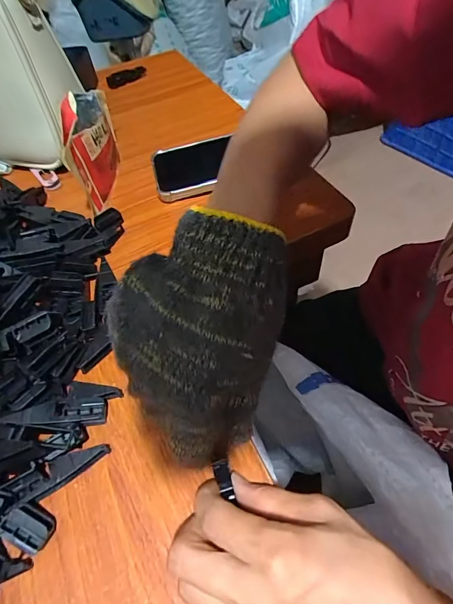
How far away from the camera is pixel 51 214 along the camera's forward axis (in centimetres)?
36.8

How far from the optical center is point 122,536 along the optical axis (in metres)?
0.22

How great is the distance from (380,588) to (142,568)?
12.7cm

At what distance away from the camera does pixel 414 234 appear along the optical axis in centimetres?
116.2

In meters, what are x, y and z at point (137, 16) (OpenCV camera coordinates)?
(-0.185, -0.593, 0.760)

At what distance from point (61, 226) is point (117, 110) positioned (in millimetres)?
258

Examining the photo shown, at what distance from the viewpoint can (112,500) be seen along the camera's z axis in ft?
0.75

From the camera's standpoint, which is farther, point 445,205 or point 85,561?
point 445,205

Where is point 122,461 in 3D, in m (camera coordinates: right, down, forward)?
(-0.069, 0.105, 0.242)

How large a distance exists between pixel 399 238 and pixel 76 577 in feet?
3.98

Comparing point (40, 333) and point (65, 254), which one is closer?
point (40, 333)

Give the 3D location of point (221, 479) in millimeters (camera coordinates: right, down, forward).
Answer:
(-3, 107, 222)

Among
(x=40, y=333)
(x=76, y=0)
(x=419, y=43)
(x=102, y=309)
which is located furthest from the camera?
(x=76, y=0)

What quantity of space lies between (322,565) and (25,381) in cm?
20.9

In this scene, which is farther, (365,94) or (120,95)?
(120,95)

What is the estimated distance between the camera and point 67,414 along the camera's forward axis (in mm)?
247

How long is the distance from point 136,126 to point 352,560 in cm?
50.9

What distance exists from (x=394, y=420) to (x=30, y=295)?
0.983 ft

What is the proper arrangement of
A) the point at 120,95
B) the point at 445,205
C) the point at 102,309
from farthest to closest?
1. the point at 445,205
2. the point at 120,95
3. the point at 102,309

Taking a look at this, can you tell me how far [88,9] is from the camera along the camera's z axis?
74.1cm

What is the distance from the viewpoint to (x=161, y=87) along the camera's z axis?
55.2 cm

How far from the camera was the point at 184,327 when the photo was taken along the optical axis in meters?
0.17

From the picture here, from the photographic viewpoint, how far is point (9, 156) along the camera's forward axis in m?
0.43
